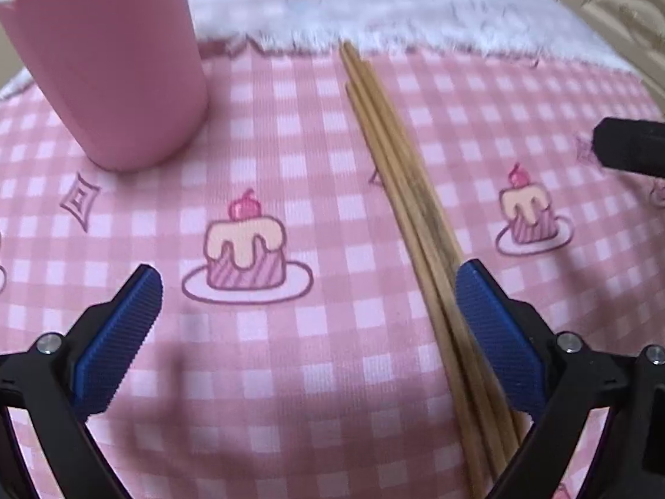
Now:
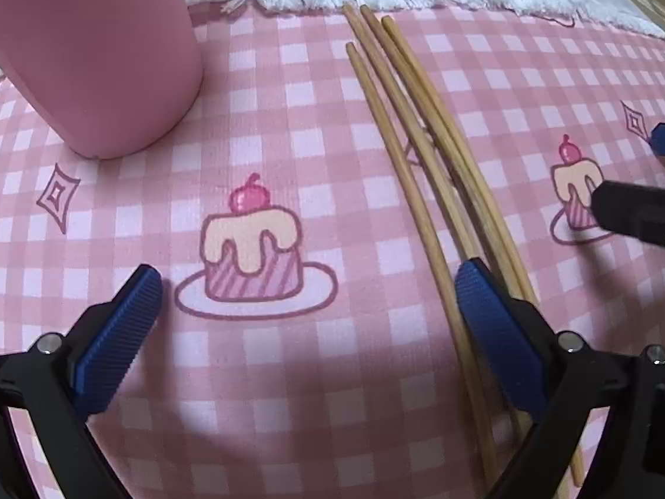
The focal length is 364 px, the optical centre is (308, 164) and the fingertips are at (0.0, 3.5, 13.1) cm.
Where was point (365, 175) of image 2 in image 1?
[339, 193]
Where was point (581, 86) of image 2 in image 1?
[535, 120]
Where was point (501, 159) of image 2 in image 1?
[454, 183]
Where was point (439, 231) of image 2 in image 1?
[397, 240]
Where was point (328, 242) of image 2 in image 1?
[307, 245]
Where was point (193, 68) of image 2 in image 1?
[200, 99]
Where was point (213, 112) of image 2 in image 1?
[216, 136]
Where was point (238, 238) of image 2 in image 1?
[235, 240]
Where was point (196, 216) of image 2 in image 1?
[202, 221]
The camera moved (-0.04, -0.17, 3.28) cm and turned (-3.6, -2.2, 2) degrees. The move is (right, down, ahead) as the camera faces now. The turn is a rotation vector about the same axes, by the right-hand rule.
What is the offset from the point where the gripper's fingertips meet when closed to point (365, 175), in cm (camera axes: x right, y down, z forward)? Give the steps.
Match in image 1: (339, 193)
Lens distortion: too large to triangulate
Depth by eye ≈ 13.4 cm
Right of the camera = (x − centre x) × depth ÷ focal length = (365 − 308) × 13.4 ÷ 364 = 2.1 cm
Down from the camera = (y − centre y) × depth ÷ focal length = (175 − 164) × 13.4 ÷ 364 = 0.4 cm
Offset = (right, down, depth) − fingertips = (2.1, 0.4, 13.4) − (0.0, 3.5, 13.1) = (2.1, -3.1, 0.3) cm
Between the fingers? no
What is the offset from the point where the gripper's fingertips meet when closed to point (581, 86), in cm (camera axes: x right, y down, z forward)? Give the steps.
Match in image 1: (535, 120)
Lens distortion: too large to triangulate
Depth by eye ≈ 15.7 cm
Right of the camera ≈ 15.3 cm
Down from the camera ≈ -4.3 cm
Offset = (right, down, depth) − fingertips = (15.3, -4.3, 15.7) − (0.0, 3.5, 13.1) = (15.3, -7.8, 2.6) cm
Between the fingers? no
